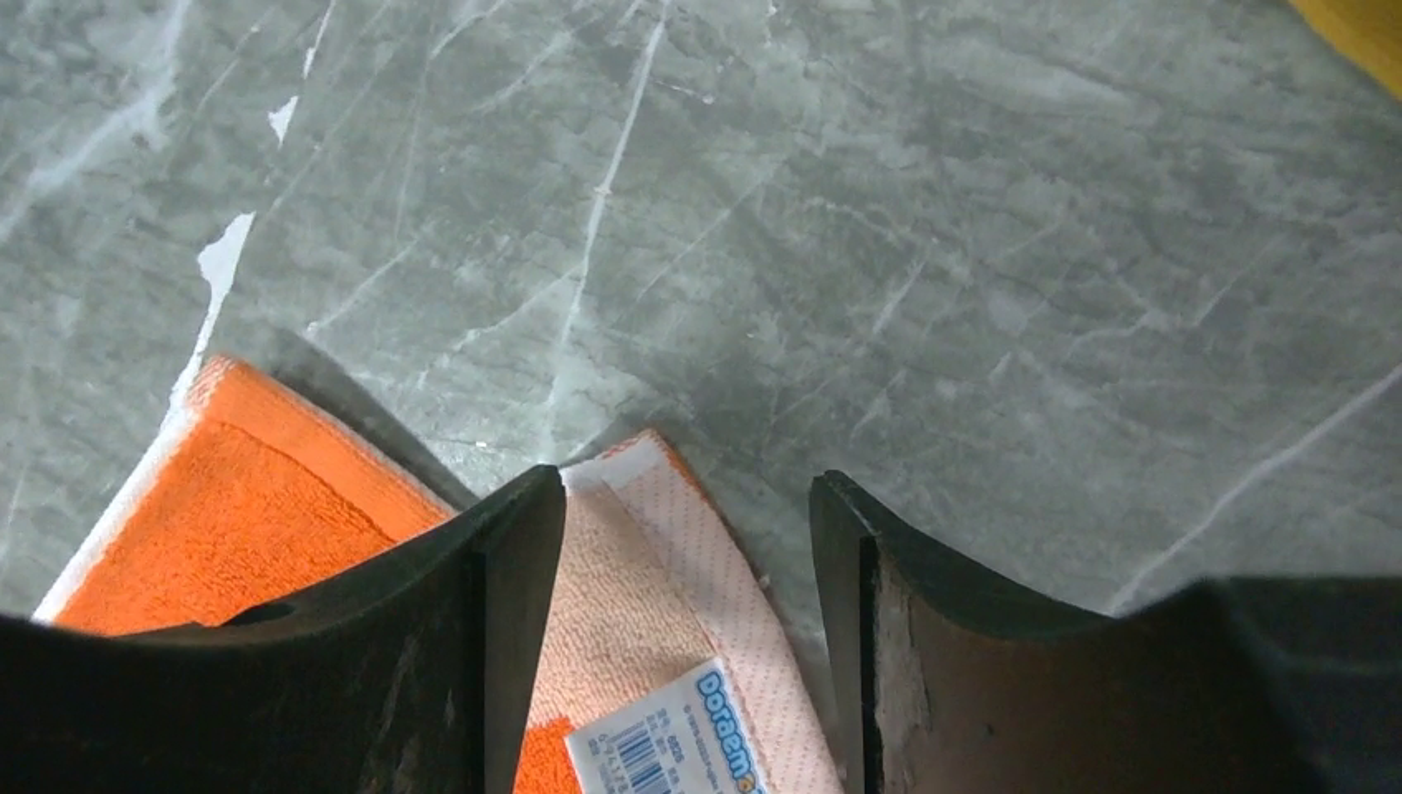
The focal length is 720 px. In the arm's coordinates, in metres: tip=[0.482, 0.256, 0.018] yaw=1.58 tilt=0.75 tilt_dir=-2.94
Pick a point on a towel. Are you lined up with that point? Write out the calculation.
Towel: at (1364, 45)
Going straight down, the gripper lands at: (693, 476)
Gap right in the image ≈ 0.117 m
Gap up in the image ≈ 0.080 m
Image right, in the arm's axes = (cos(yaw), sin(yaw)) = (cos(1.58), sin(1.58)) = (-0.009, 1.000)
Image up, in the arm's axes = (-sin(yaw), cos(yaw)) = (-1.000, -0.009)
Move = gap right × image right + gap up × image up = 0.117 × (-0.009, 1.000) + 0.080 × (-1.000, -0.009) = (-0.081, 0.116) m
Target = tip + move = (0.482, 0.256) + (-0.081, 0.116) = (0.401, 0.372) m
Length of the move = √((-0.081)² + 0.116²) = 0.141 m
Lined up (within 0.02 m)? 0.141 ≥ 0.02, so no
